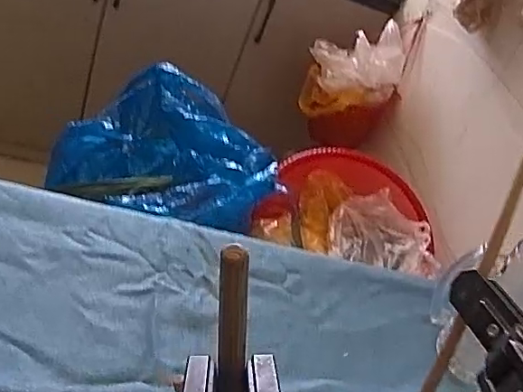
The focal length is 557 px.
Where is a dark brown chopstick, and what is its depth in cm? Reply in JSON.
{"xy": [234, 295], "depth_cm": 13.1}
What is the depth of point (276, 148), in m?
1.605
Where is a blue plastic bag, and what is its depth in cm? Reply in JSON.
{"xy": [164, 151], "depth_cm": 86.1}
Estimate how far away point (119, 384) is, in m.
0.419
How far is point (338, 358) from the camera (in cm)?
51.3
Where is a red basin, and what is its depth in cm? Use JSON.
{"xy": [354, 187], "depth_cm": 100.2}
